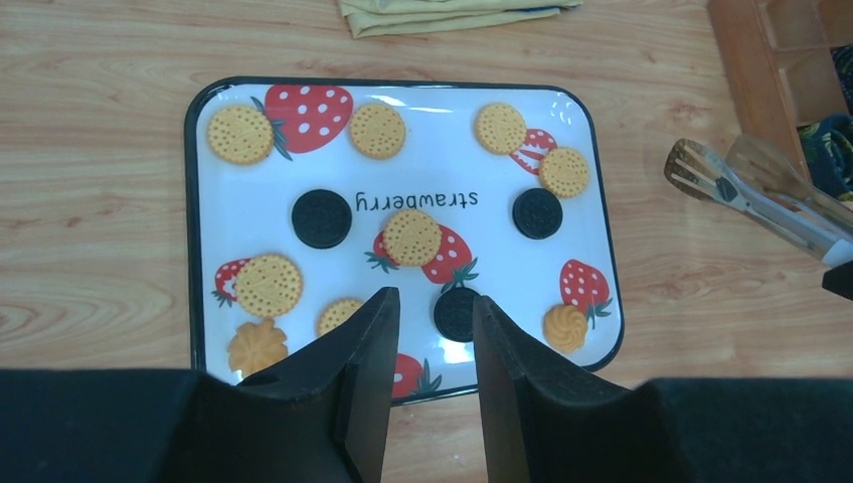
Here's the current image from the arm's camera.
> I'm wondering whether the black cookie at column 321, row 216 is less wide than 10cm.
yes
> From this vantage point, how far off is the golden swirl cookie at column 566, row 326? Use centimeters. Roughly is fine.
38cm
> Depth of the strawberry tray from the viewer? Use centimeters. Roughly is fine.
38cm
> What's the range from the camera to the black cookie at column 321, row 216? Use centimeters. Roughly is fine.
35cm
